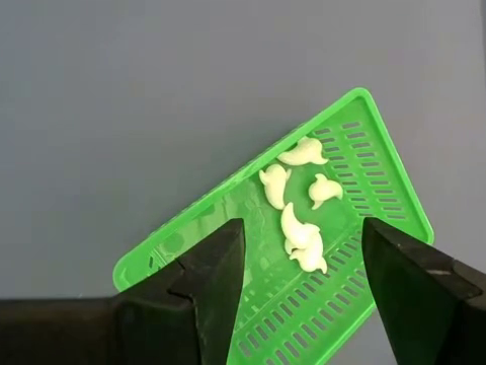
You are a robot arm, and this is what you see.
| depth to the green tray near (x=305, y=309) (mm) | 203 |
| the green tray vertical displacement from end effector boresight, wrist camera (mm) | down 89 |
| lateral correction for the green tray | right |
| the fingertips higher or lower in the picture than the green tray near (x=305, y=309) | higher |
